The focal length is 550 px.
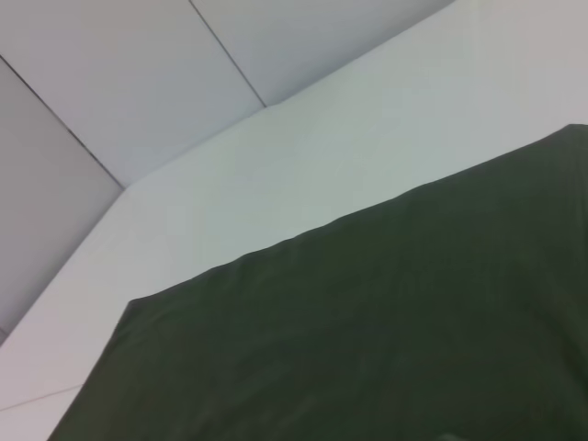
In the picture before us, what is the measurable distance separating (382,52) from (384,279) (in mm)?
546

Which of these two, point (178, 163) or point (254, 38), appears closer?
point (254, 38)

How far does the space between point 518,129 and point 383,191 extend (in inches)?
4.99

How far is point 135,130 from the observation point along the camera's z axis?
44.61 inches

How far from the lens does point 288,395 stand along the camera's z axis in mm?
378

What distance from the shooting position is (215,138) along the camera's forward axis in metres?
1.091

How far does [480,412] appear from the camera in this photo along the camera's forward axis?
27.8cm

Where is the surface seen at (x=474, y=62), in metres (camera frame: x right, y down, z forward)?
(0.195, -0.179, 0.626)

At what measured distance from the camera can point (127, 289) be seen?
2.461 ft

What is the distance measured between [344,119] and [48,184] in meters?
0.661

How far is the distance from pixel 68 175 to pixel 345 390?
953 mm

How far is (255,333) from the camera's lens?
465 millimetres

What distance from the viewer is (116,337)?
0.637 m

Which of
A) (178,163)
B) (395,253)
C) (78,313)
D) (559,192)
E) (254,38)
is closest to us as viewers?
(559,192)

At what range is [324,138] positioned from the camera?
2.398 ft

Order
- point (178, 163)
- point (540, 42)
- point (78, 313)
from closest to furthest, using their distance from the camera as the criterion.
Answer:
1. point (540, 42)
2. point (78, 313)
3. point (178, 163)

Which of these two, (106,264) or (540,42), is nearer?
(540,42)

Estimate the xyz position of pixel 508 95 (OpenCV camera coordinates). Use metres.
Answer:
(0.193, -0.117, 0.520)

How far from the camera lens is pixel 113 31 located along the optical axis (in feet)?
3.299

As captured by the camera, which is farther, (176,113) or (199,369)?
(176,113)

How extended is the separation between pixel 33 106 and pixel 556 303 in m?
1.085

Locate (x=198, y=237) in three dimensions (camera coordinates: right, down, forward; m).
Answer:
(-0.132, 0.020, 0.732)

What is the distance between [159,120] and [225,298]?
65.3cm
